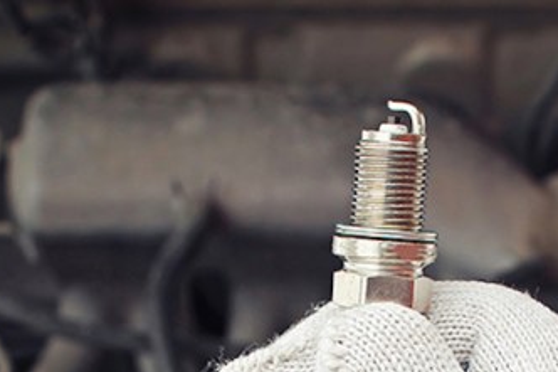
From where the picture was taken, the spark plug is about 33.3 centimetres away.
In camera coordinates, point (390, 300) has a depth of 34.6 centimetres.
Point (335, 352) and the spark plug at (387, 217) are 2.8 centimetres apart.
The distance of point (384, 167) from point (390, 300) is about 2.9 centimetres.
The photo places point (384, 167) at a depth of 33.1 centimetres.
Looking through the camera, point (335, 352) is about 33.7 centimetres away.
